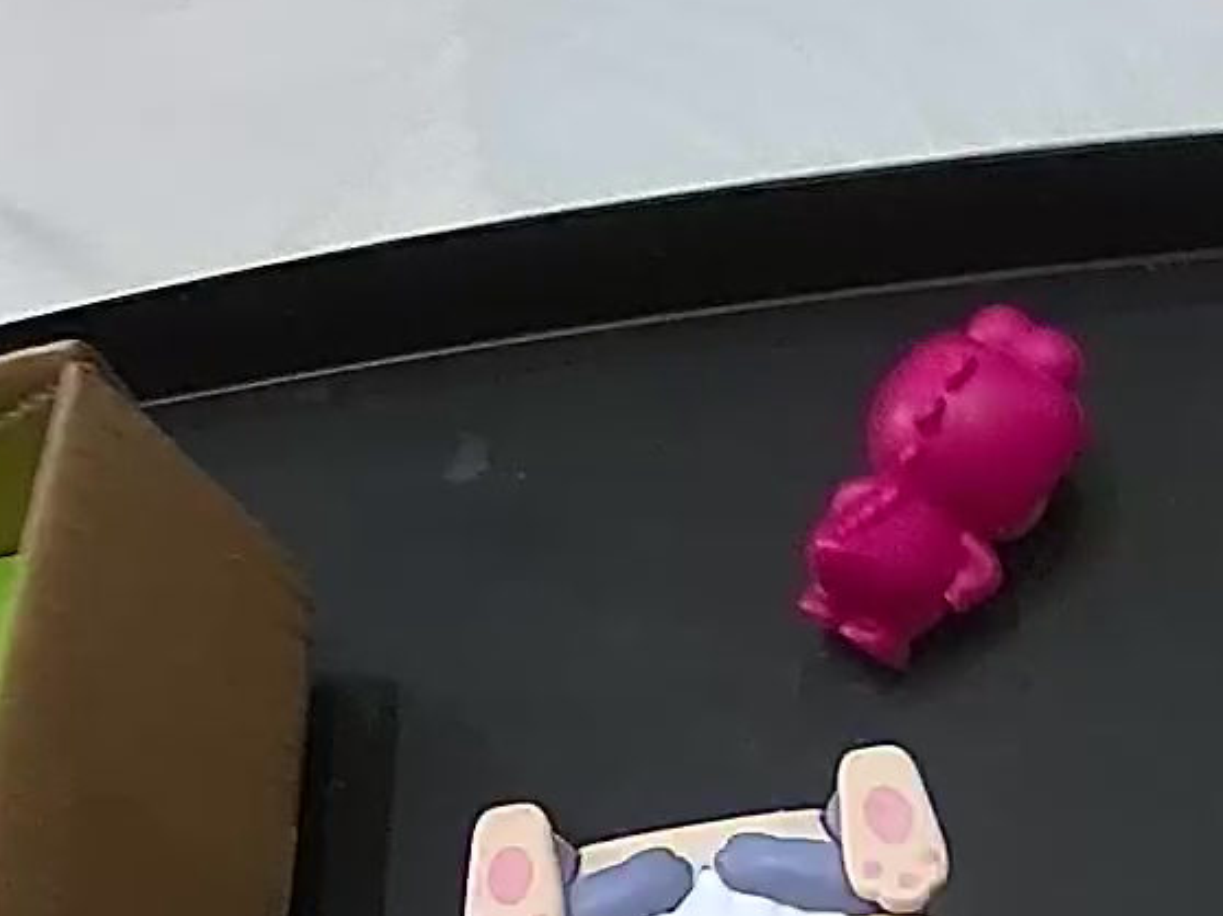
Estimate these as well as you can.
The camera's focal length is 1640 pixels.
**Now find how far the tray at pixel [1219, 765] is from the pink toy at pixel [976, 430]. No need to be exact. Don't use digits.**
Sixty-nine millimetres

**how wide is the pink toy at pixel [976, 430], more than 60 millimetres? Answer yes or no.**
No

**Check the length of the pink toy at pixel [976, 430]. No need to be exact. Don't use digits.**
Sixty-four millimetres

